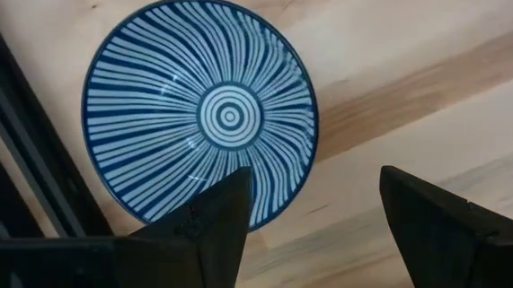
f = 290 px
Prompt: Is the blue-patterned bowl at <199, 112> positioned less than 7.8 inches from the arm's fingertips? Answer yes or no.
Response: yes

